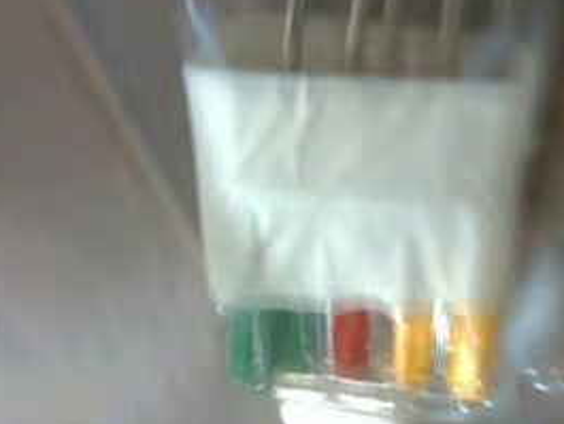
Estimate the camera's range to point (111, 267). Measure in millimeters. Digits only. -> 207
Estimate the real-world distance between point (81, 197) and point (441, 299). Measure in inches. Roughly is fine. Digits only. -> 4
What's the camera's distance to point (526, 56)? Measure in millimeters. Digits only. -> 147
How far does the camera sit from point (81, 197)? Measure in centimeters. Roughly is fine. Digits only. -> 20
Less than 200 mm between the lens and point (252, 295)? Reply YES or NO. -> YES
